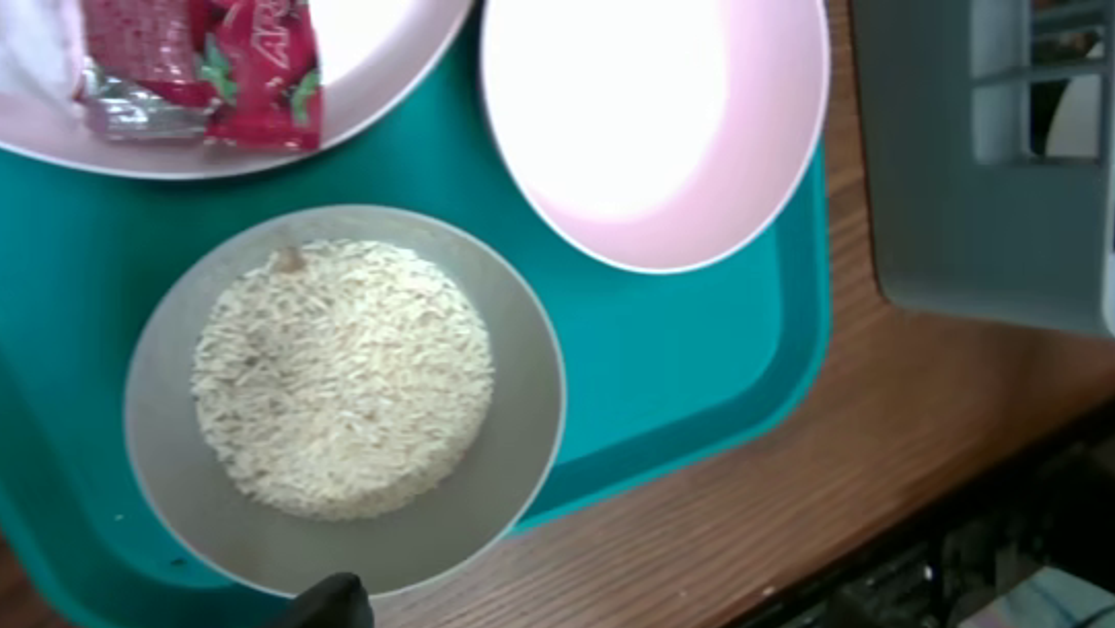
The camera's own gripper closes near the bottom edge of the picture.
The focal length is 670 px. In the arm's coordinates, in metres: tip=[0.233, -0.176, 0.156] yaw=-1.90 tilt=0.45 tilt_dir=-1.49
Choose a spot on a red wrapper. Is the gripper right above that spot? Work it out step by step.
Red wrapper: at (202, 64)
Where the gripper would land: (417, 358)
Gap right in the image: about -0.050 m
Gap up in the image: about 0.085 m
Image right, in the arm's axes = (cos(yaw), sin(yaw)) = (cos(-1.90), sin(-1.90)) = (-0.323, -0.946)
Image up, in the arm's axes = (-sin(yaw), cos(yaw)) = (0.946, -0.323)
Move = gap right * image right + gap up * image up = -0.050 * (-0.323, -0.946) + 0.085 * (0.946, -0.323) = (0.097, 0.020) m
Goal = tip + move = (0.233, -0.176) + (0.097, 0.020) = (0.330, -0.156) m
Distance to move = sqrt(0.097^2 + 0.020^2) = 0.099 m
Lined up (within 0.02 m)? 0.099 >= 0.02, so no
